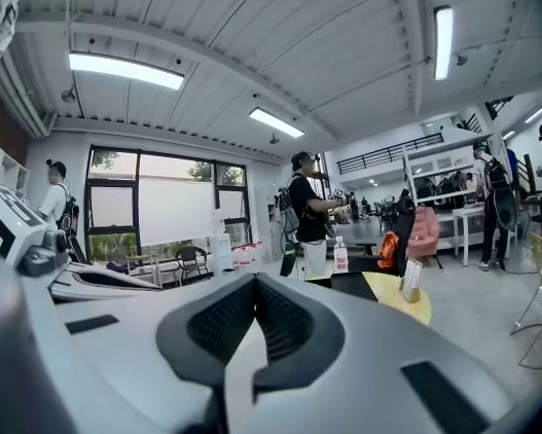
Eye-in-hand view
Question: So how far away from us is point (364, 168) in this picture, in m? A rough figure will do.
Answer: 5.23 m

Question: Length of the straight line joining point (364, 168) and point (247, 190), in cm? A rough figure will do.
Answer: 445 cm

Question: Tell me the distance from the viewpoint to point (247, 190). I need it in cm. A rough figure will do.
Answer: 413 cm

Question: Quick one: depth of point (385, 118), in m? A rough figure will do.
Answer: 2.65 m

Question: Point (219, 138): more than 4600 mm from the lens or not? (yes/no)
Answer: no

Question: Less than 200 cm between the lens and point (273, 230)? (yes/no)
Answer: no

